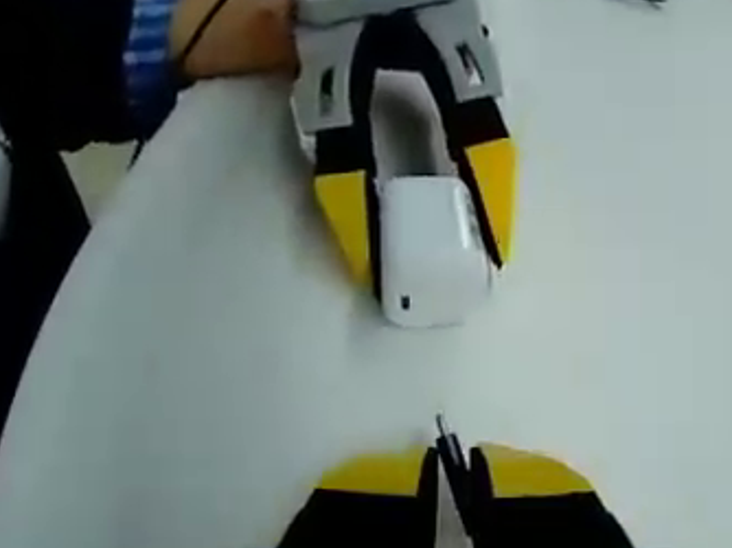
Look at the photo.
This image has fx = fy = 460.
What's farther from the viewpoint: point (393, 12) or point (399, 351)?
point (393, 12)

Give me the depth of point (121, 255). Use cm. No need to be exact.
20

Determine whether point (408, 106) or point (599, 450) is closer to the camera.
point (599, 450)

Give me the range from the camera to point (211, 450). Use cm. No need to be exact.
14

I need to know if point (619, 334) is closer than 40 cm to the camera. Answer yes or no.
yes

